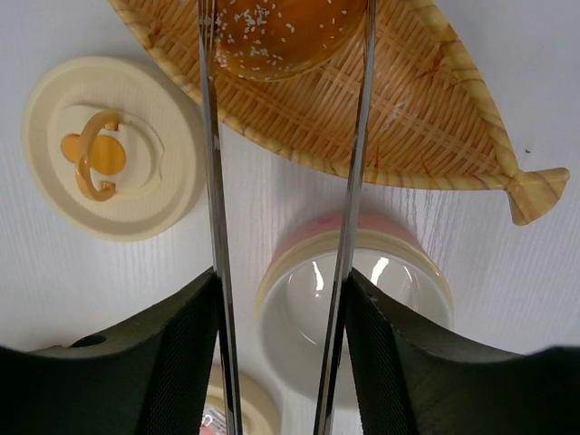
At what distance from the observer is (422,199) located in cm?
22.4

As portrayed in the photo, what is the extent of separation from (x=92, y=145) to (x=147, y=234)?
68mm

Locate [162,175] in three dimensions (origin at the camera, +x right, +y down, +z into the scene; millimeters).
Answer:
(-81, -29, 225)

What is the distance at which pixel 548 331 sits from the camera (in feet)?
0.801

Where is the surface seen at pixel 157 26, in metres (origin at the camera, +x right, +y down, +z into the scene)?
(-0.069, -0.101, 0.184)

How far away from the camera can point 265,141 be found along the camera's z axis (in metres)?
0.194

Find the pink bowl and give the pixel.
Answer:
[395,286]

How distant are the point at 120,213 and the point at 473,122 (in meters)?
0.219

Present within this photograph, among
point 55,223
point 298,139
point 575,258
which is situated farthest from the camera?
point 55,223

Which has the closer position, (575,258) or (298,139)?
(298,139)

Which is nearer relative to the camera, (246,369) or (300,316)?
(300,316)

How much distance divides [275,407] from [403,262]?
0.184m

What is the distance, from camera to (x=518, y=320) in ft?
0.799

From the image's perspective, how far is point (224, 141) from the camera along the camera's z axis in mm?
225

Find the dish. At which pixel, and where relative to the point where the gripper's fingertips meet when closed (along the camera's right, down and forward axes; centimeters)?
(426, 118), offset (7.9, -7.7, 4.7)

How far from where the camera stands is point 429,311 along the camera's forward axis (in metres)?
0.212

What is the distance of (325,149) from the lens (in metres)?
0.198

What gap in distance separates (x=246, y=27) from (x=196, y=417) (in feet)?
0.503

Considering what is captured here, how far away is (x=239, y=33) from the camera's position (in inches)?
6.32
